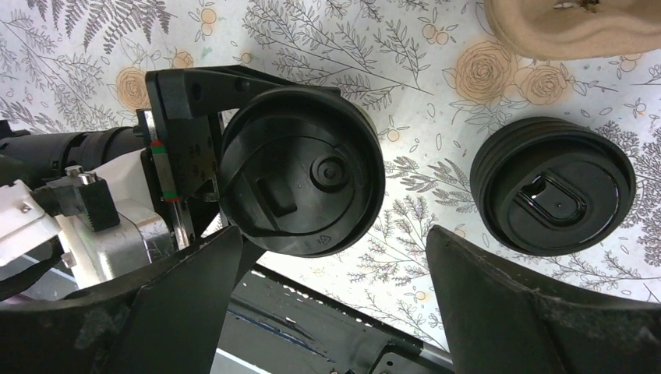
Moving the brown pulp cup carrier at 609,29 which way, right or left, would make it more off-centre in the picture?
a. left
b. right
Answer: b
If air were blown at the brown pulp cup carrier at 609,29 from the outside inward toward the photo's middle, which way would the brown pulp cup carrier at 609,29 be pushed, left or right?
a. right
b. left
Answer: b
